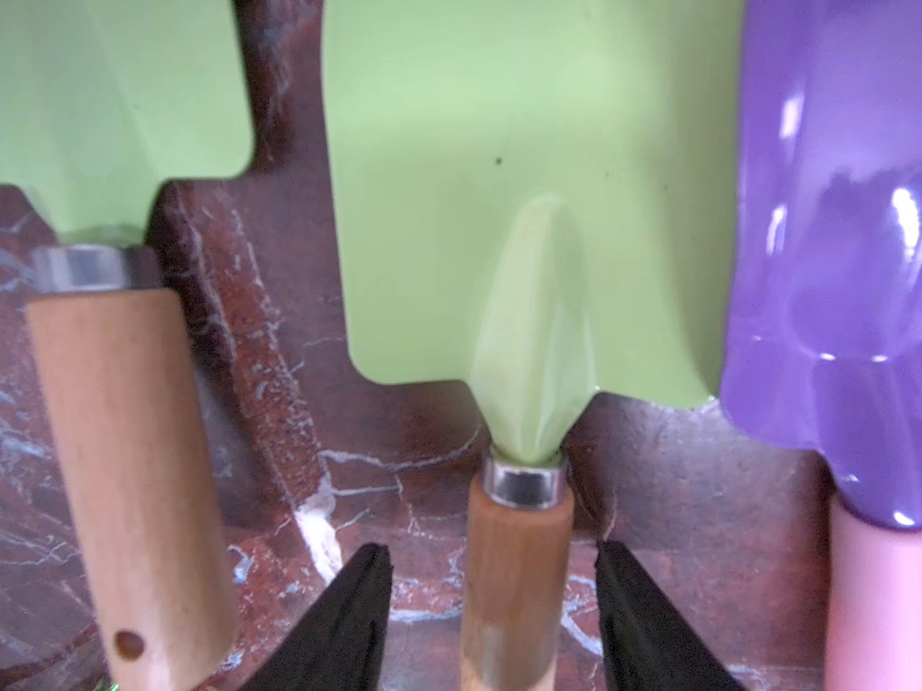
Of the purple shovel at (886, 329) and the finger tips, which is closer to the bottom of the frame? The finger tips are nearer the bottom of the frame than the purple shovel at (886, 329).
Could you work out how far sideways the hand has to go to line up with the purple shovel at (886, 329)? Roughly 6.6 cm to the right.
